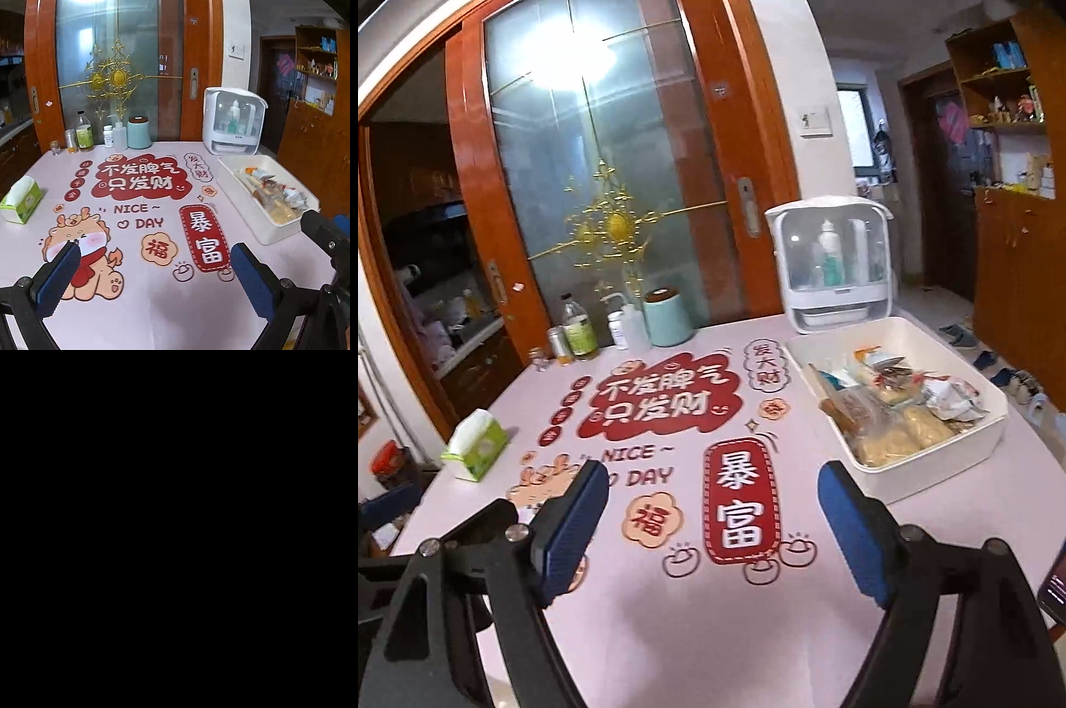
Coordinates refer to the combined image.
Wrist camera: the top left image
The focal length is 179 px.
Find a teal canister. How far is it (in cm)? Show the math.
Pixel: (138, 132)
Opposite edges: (126, 133), (149, 132)
Span in pixels = √((149 - 126)² + (133 - 132)²) = 23 px
Actual span ≈ 10.1 cm
Distance = focal length · actual span / span in pixels = 179 · 10.1 / 23 = 78.6 cm
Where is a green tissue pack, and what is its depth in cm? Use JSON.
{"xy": [20, 200], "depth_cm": 40.5}
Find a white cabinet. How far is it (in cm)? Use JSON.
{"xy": [234, 121], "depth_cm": 66.4}
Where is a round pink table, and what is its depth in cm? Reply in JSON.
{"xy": [143, 315], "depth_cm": 26.4}
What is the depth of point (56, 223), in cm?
43.5
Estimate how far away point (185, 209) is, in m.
0.481
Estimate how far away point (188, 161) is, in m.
0.705
